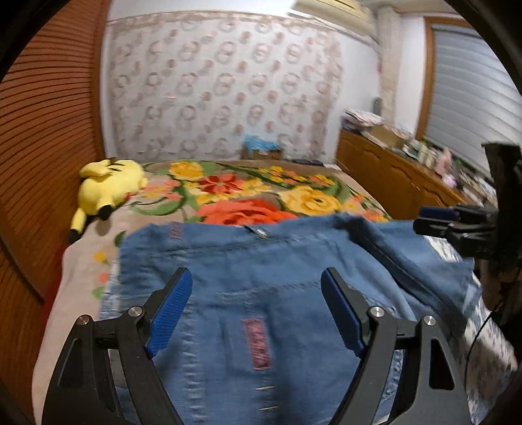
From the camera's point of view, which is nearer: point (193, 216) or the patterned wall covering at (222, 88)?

Weighing point (193, 216) against the patterned wall covering at (222, 88) for camera distance, the nearer is point (193, 216).

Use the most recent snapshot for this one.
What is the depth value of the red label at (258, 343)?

The red label at (258, 343) is at a depth of 15.0 cm.

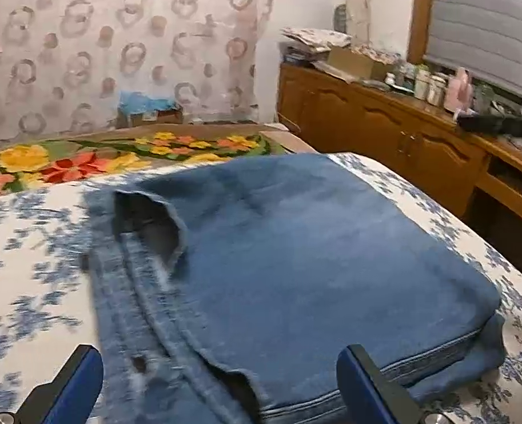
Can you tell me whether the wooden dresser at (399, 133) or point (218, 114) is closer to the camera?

Measured from the camera, the closer of the wooden dresser at (399, 133) and point (218, 114) is the wooden dresser at (399, 133).

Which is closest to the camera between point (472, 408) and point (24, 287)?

Depth-wise, of point (472, 408) and point (24, 287), the nearer is point (472, 408).

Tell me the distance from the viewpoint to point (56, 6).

Along the camera's viewing axis, point (56, 6) is 140.4 cm out.

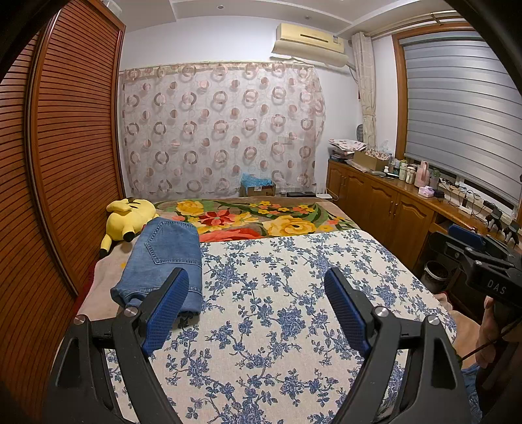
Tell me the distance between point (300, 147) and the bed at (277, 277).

Between point (300, 147) and the bed at (277, 277), the distance is 194.9 cm.

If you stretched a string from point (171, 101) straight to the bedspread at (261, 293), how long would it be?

distance from point (171, 101) to the bedspread at (261, 293) is roughly 204.1 cm

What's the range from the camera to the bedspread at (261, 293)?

The z-distance from the camera to the bedspread at (261, 293) is 36.4 cm.

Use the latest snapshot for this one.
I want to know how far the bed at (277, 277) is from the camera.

The distance from the camera to the bed at (277, 277) is 40.4 cm.

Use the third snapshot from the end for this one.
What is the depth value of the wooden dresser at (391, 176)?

The distance from the camera to the wooden dresser at (391, 176) comes out to 132.1 cm.

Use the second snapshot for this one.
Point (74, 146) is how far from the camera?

The range from the camera to point (74, 146) is 116.0 cm.

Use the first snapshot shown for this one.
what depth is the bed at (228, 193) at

The distance between the lens and the bed at (228, 193) is 90.9 cm.

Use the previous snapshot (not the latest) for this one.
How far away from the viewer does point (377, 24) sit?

Seen from the camera, point (377, 24) lies at a depth of 186.7 cm.

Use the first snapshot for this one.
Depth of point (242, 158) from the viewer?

The distance from the camera to point (242, 158) comes out to 186.2 cm.

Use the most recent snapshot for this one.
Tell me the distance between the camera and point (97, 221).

Point (97, 221) has a depth from the camera of 78.9 cm.

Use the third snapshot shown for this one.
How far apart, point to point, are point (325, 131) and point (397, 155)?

Between point (325, 131) and point (397, 155), the distance is 85.7 cm.

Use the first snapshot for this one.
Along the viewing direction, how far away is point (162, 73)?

In camera coordinates, point (162, 73) has a depth of 125.1 cm.

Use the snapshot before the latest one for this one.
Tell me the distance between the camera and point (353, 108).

The image puts point (353, 108) at a depth of 172.0 cm.

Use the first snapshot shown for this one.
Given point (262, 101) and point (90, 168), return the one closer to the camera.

Of point (262, 101) and point (90, 168), nearest the camera position is point (90, 168).

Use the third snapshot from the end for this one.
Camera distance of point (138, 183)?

Measured from the camera, point (138, 183) is 79.2 cm away.

